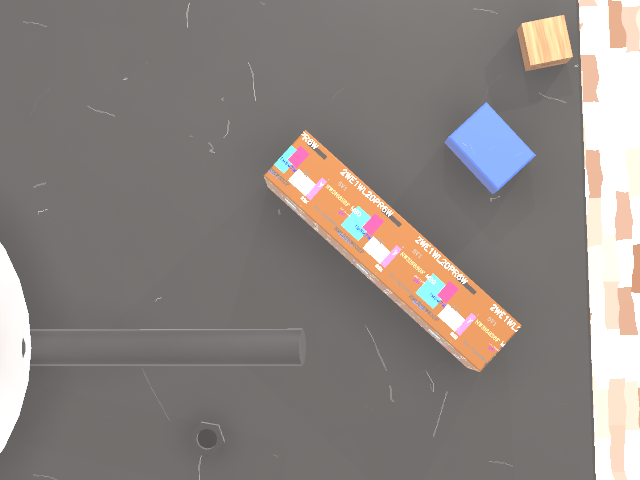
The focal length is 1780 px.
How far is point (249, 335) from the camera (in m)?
1.061
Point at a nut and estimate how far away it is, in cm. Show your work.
Pixel: (198, 446)
Edge pixels: (195, 452), (218, 425)
Apparent size = sqrt((218 - 195)^2 + (452 - 425)^2) = 35 px
Physical size: about 2.2 cm
Distance from the camera = focal length * physical size / apparent size = 1780 * 2.2 / 35 = 111.9 cm
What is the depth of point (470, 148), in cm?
109.8
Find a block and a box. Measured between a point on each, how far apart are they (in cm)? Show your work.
Block: pixel (489, 148), depth: about 109.8 cm
Box: pixel (391, 252), depth: about 103.7 cm
Difference in the image plane: about 8.9 cm
Depth difference = 109.8 - 103.7 = 6.1 cm
Straight-line distance = sqrt(difference in the image plane^2 + depth difference^2) = sqrt(8.9^2 + 6.1^2) = 10.8 cm
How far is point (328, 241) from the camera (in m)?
1.121
